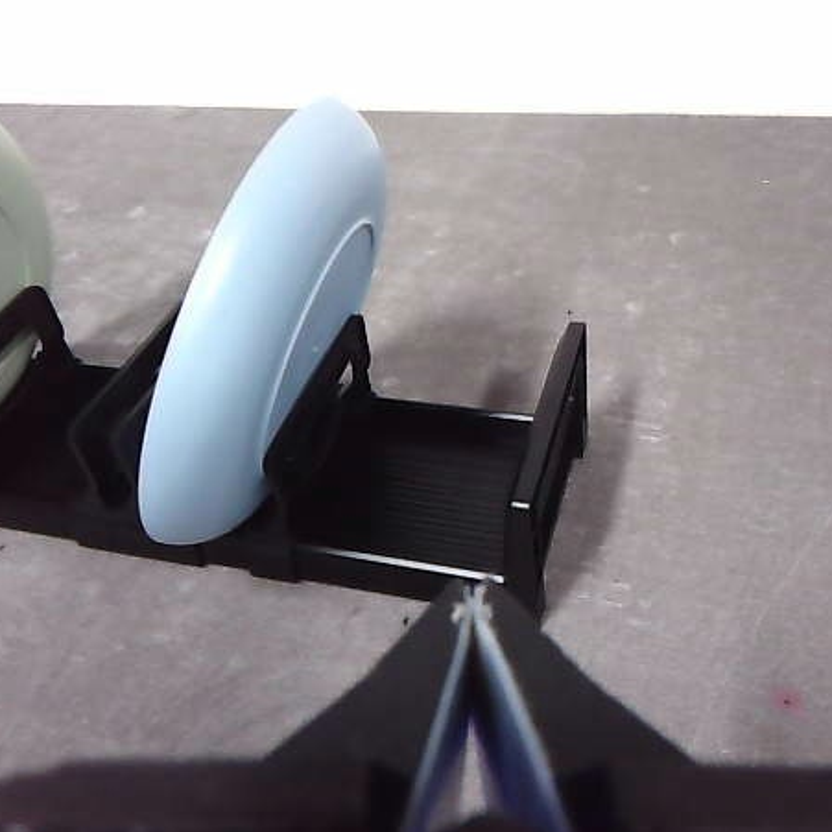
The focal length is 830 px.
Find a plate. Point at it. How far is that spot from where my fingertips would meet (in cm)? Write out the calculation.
Where the fingertips would meet: at (473, 601), depth ≈ 13.4 cm
Plate: at (285, 268), depth ≈ 27.8 cm
Forward = object depth - fingertip depth = 27.8 - 13.4 = 14.4 cm
Right of the fingertips ≈ -6.3 cm
Down from the fingertips ≈ -8.3 cm
Straight-line distance = √(forward² + right² + down²) = √(14.4² + (-6.3)² + (-8.3)²) = 17.8 cm
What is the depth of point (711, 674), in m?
0.336
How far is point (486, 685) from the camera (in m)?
0.108
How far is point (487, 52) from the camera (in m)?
0.720
